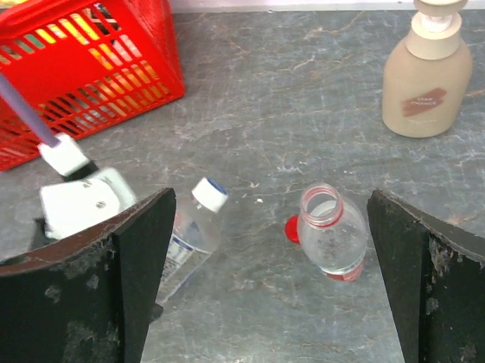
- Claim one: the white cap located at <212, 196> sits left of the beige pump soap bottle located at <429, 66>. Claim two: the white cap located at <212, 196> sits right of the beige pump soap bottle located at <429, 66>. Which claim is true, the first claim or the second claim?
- the first claim
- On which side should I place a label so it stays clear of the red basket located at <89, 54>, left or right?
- right
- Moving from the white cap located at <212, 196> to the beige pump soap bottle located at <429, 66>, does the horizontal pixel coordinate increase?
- yes
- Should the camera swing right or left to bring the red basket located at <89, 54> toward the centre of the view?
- left
